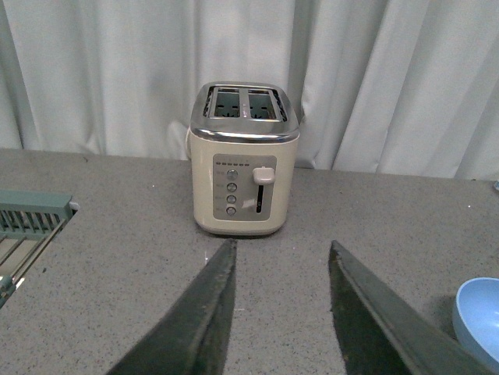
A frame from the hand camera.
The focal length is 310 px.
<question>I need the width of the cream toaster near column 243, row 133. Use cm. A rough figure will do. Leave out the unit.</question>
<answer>14</answer>
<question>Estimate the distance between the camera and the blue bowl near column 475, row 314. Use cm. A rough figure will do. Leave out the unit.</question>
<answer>39</answer>
